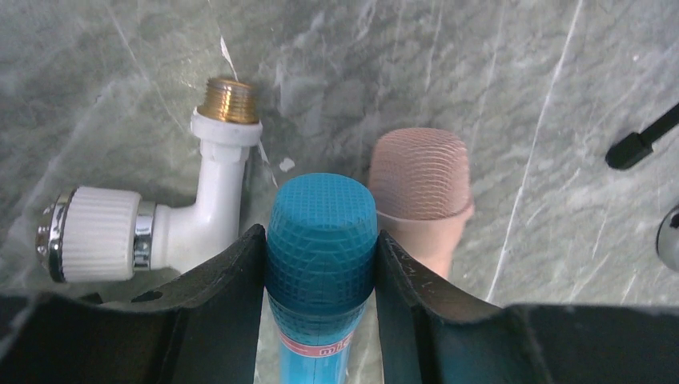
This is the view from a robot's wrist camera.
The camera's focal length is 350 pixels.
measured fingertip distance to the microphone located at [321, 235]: 36 mm
